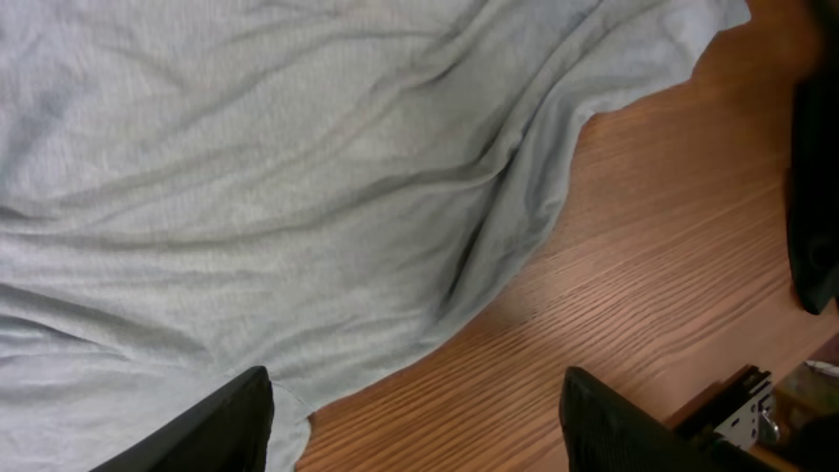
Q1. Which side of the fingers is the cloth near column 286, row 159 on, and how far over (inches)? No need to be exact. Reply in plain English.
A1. The arm's lateral step to align the jaws with the cloth near column 286, row 159 is 3 inches to the left.

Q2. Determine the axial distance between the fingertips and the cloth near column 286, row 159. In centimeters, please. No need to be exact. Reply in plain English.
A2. Looking down the gripper's axis, the fingertips are behind the cloth near column 286, row 159 by 17 centimeters.

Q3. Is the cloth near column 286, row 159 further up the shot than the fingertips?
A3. Yes.

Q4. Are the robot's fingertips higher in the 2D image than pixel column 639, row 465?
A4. Yes.

